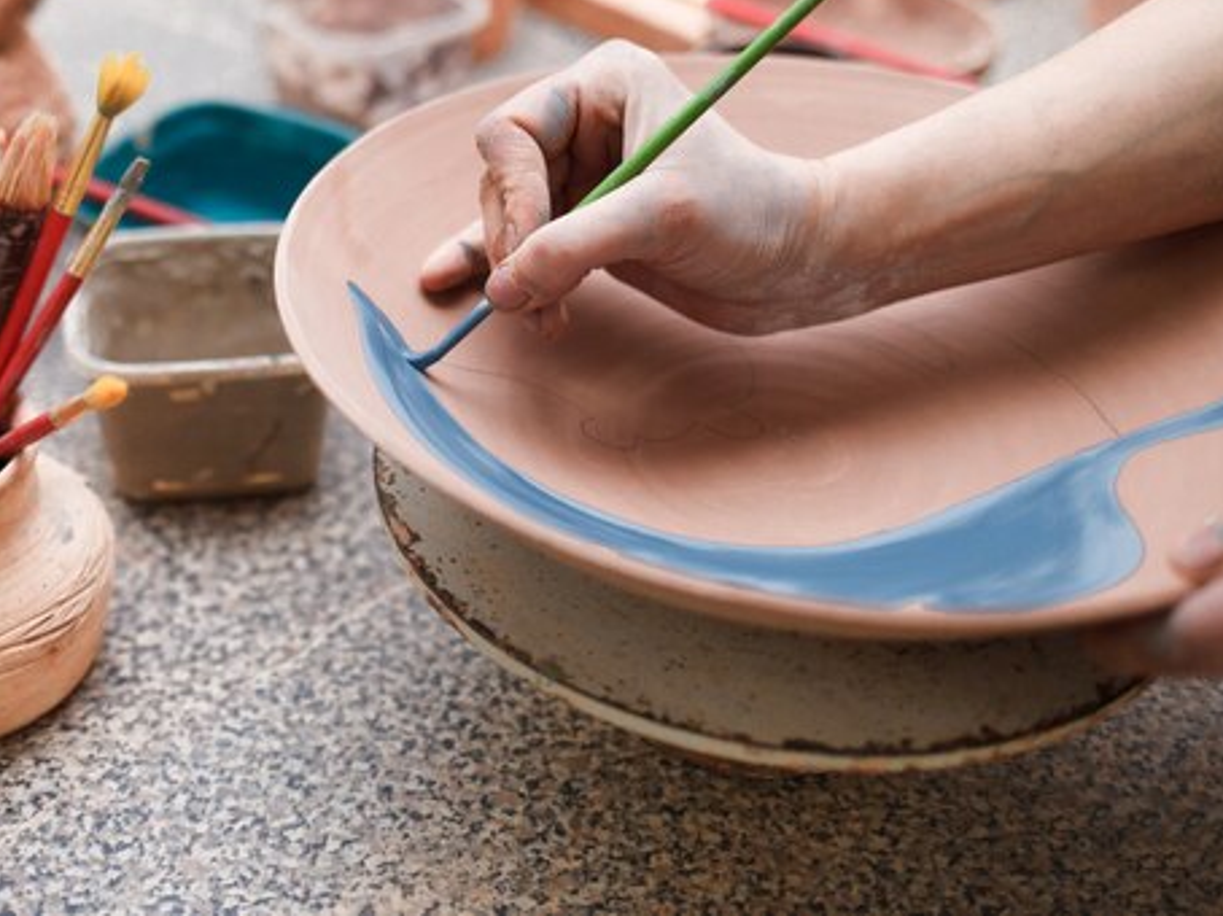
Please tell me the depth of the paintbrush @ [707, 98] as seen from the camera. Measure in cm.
62.0 centimeters
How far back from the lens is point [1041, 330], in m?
0.680 meters
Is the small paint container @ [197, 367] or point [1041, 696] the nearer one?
point [1041, 696]
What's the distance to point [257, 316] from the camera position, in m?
0.799 meters
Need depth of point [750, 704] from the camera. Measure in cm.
59.7 centimeters
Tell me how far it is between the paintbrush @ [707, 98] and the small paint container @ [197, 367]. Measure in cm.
19.6 centimeters
